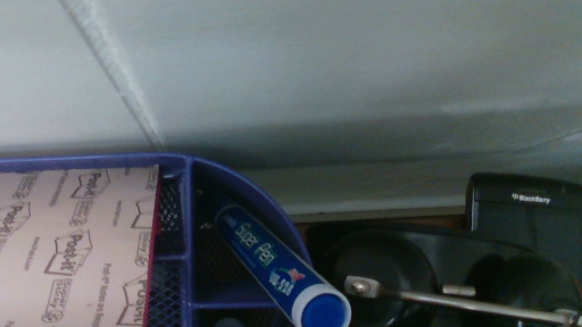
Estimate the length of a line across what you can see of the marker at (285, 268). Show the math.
Real size ≈ 1.6 cm
Endpoints: (265, 289), (298, 256)
Size in pixels = √((298 - 265)² + (289 - 256)²) = 47 px
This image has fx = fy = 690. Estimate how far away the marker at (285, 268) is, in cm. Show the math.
Distance from the camera = focal length · real size / size in pixels = 690 · 1.6 / 47 = 23.5 cm
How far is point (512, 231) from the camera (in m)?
0.336
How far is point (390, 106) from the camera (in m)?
0.213
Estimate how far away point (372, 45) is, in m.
0.149
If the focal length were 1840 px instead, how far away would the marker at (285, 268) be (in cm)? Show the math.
Distance from the camera = focal length · real size / size in pixels = 1840 · 1.6 / 47 = 62.6 cm
